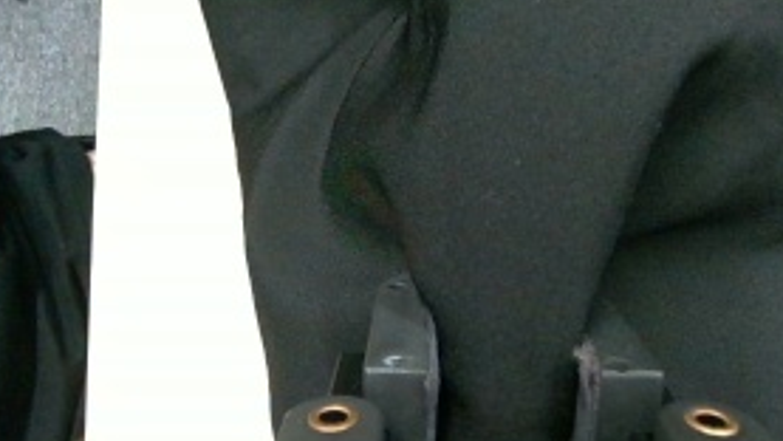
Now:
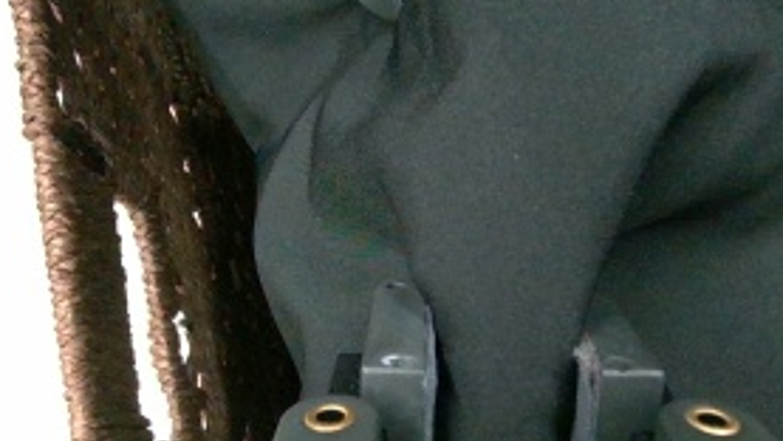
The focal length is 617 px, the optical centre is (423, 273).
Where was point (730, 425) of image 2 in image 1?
on the gripper
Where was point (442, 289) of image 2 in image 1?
moved
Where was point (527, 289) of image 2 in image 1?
moved
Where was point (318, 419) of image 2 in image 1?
on the gripper
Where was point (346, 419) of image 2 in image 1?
on the gripper
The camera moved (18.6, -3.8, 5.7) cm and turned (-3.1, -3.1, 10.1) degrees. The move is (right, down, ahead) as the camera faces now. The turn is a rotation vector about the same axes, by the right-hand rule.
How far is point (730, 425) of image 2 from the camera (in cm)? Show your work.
In image 1: it moves with the camera, so can't triangulate
Depth ≈ 6.7 cm
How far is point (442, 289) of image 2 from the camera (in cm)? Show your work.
In image 1: it moved, so can't triangulate
Depth ≈ 8.2 cm
